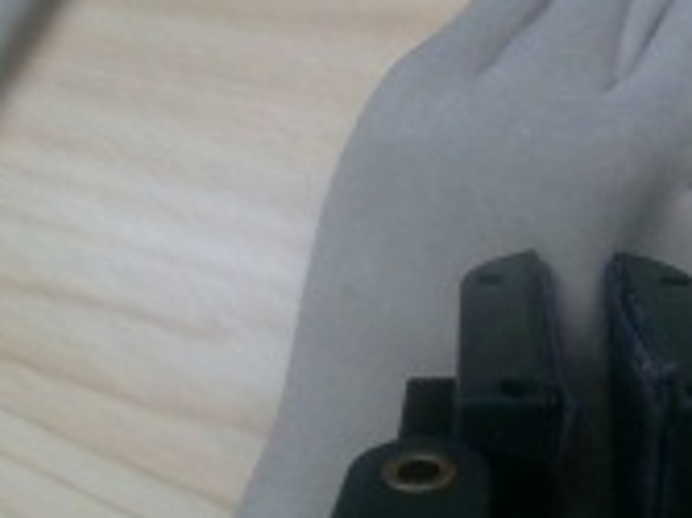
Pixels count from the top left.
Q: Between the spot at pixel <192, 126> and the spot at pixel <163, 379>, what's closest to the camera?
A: the spot at pixel <163, 379>
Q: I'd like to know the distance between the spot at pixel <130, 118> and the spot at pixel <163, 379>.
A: approx. 6.3 centimeters
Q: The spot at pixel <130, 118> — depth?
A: approx. 20.1 centimeters
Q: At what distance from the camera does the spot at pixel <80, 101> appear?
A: approx. 20.7 centimeters
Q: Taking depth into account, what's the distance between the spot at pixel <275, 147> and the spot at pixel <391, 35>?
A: approx. 3.6 centimeters
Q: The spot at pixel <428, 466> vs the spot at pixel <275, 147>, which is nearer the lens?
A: the spot at pixel <428, 466>
